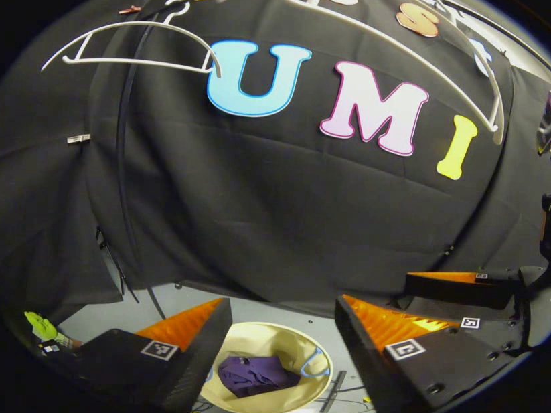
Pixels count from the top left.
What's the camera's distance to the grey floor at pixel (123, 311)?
35.9 inches
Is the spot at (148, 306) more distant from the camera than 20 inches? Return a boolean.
True
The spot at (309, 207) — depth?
28.1 inches
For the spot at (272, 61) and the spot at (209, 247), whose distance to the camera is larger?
The spot at (209, 247)
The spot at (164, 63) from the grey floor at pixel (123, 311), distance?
55.9 inches
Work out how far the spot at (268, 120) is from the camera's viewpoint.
22.3 inches
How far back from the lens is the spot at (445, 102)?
18.4 inches
